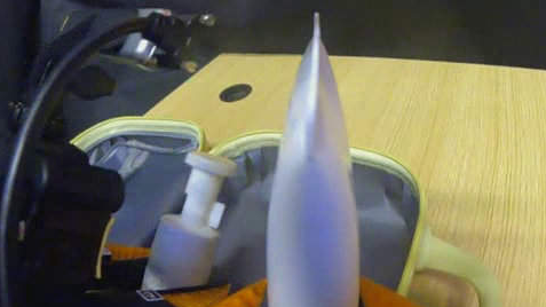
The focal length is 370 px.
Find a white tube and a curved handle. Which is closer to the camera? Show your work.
White tube: at (314, 260), depth ≈ 9.6 cm
Curved handle: at (441, 257), depth ≈ 23.4 cm
Comparison: 9.6 < 23.4
Answer: white tube
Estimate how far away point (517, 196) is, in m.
0.302
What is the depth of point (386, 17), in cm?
47.6
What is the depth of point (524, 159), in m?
0.336
